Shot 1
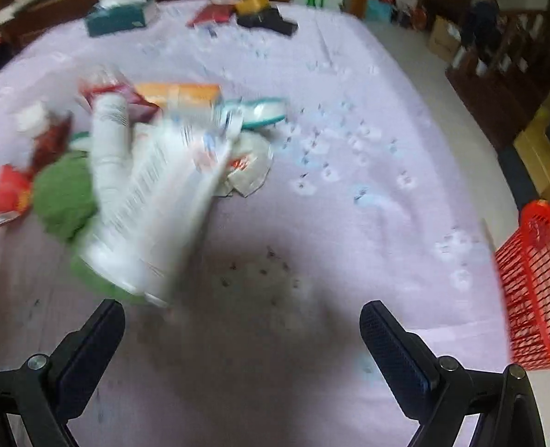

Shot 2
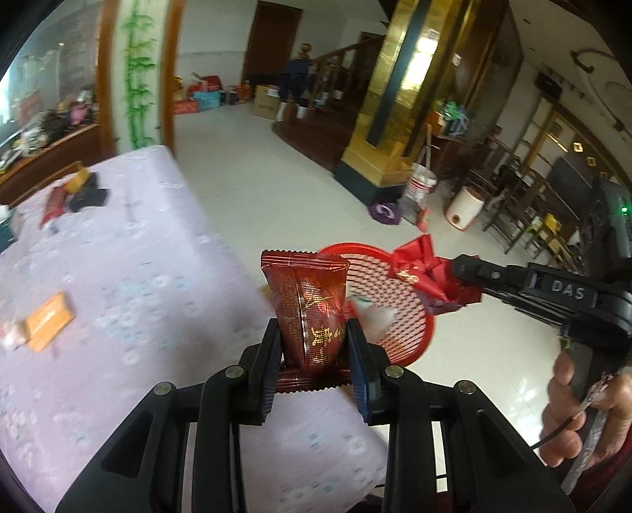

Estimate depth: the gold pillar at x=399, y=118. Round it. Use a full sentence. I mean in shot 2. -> The estimated depth of the gold pillar at x=399, y=118 from the camera is 57 inches.
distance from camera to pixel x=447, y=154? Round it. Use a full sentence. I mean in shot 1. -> In camera coordinates, pixel x=447, y=154 has a depth of 11 inches.
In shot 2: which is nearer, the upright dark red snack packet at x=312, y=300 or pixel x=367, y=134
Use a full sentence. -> The upright dark red snack packet at x=312, y=300 and pixel x=367, y=134 differ in depth, and the closer of them is the upright dark red snack packet at x=312, y=300.
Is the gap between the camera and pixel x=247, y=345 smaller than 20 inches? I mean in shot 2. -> Yes
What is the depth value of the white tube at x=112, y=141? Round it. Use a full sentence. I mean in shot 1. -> Seen from the camera, the white tube at x=112, y=141 lies at a depth of 6 inches.
